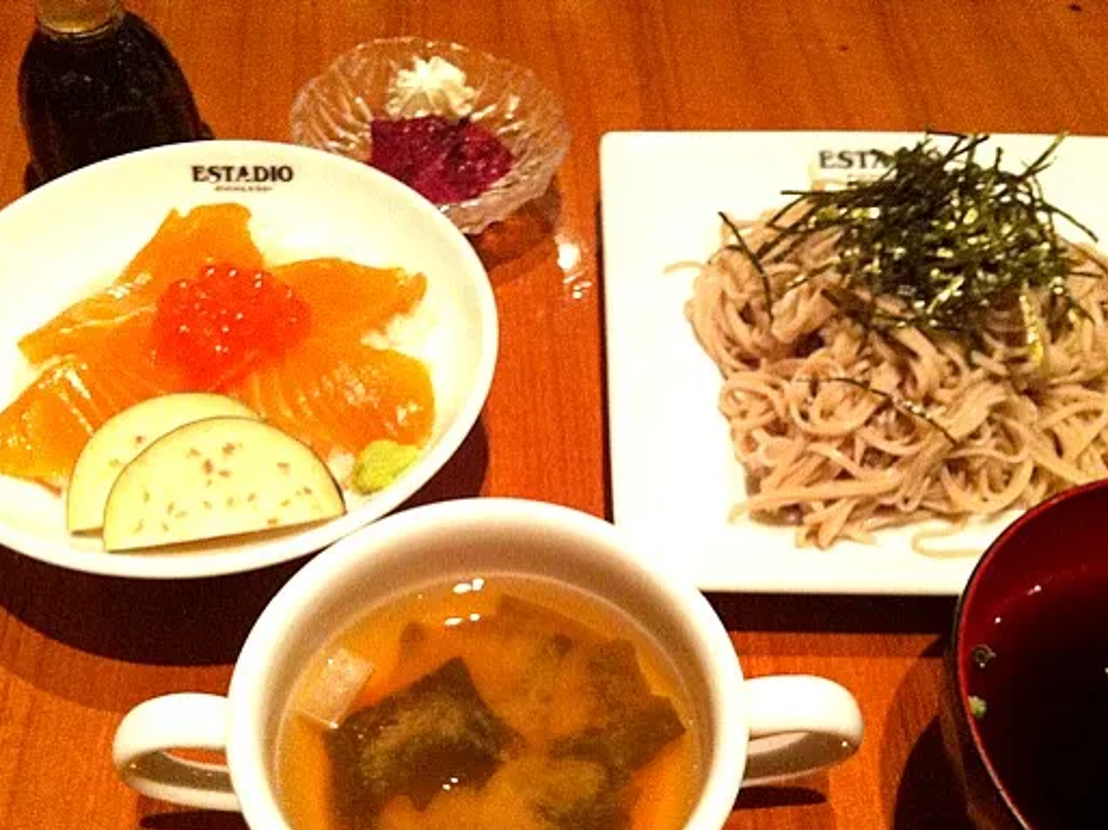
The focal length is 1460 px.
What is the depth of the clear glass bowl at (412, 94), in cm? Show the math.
Edges: (329, 64), (550, 186)
Real size ≈ 10.0 cm
Size in pixels = √((550 − 329)² + (186 − 64)²) = 252 px
Distance = focal length × real size / size in pixels = 1460 × 10.0 / 252 = 57.9 cm
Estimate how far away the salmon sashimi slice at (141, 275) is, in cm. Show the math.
Edges: (19, 344), (252, 235)
Real size ≈ 8.8 cm
Size in pixels = √((252 − 19)² + (344 − 235)²) = 257 px
Distance = focal length × real size / size in pixels = 1460 × 8.8 / 257 = 50.0 cm
